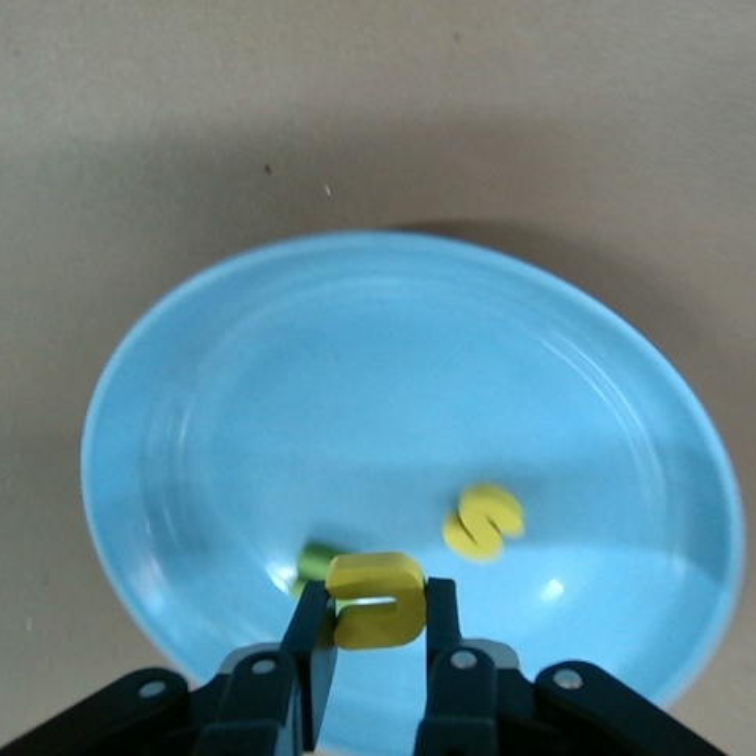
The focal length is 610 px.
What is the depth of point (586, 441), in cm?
17.8
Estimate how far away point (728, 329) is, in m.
0.165
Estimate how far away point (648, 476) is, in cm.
17.7
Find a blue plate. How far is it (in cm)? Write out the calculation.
Position in the image: (317, 392)
Edges: (84, 445), (732, 478)
Span in pixels = sqrt((732 - 84)^2 + (478 - 445)^2) = 649 px
Actual span ≈ 18.2 cm
Depth = focal length * actual span / span in pixels = 610 * 18.2 / 649 = 17.1 cm
